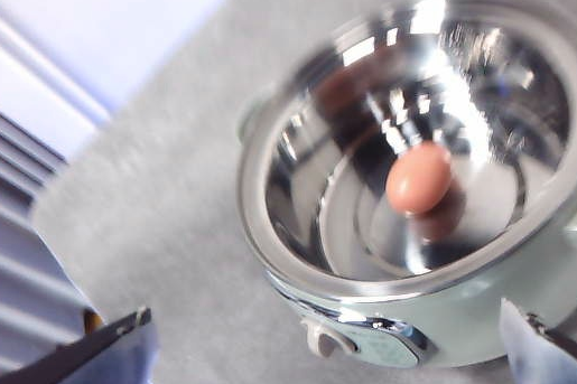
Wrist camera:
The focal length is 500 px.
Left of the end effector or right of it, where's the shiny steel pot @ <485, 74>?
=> Right.
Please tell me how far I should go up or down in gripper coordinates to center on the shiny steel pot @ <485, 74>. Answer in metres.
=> Shift 0.042 m up.
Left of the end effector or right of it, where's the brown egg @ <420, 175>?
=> Right.
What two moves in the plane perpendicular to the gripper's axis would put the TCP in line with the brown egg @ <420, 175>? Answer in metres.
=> Move 0.061 m right and 0.023 m down.
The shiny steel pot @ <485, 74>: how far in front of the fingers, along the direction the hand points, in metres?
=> 0.257 m from the fingertips.
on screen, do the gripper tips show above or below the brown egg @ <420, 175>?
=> The gripper tips appear below the brown egg @ <420, 175> in the camera image.
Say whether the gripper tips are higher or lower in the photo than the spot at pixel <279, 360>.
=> The gripper tips are higher in the photo.
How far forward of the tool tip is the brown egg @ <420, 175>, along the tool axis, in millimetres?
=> 226 mm from the fingertips.
